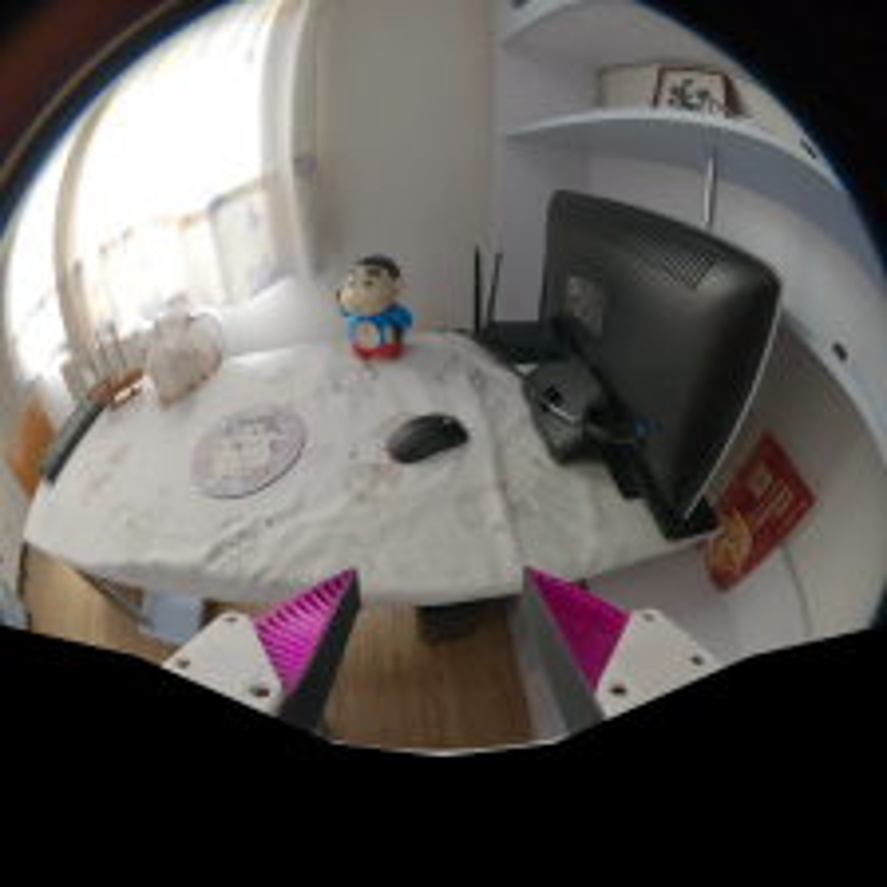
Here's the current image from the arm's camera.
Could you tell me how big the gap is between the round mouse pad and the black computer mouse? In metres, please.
About 0.149 m.

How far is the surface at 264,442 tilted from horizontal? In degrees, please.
About 2°.

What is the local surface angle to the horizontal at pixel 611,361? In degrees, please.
About 72°.

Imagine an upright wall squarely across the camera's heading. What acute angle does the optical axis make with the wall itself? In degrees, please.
About 46°.

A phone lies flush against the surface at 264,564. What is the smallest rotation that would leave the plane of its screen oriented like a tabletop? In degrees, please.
About 0°.

